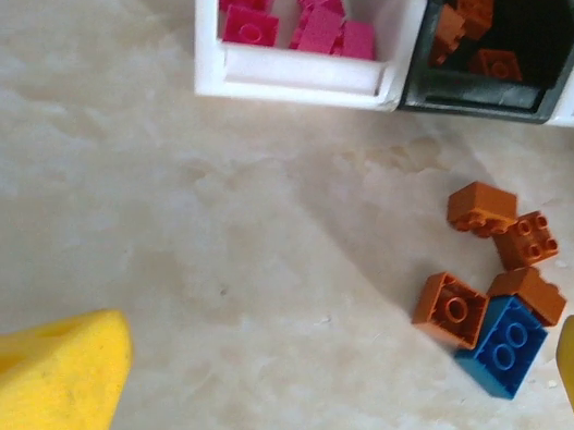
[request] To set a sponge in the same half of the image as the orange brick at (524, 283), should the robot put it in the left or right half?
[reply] right
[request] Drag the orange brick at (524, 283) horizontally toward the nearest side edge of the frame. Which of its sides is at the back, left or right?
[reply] left
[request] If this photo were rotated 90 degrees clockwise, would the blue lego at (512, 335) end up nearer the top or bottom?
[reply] bottom
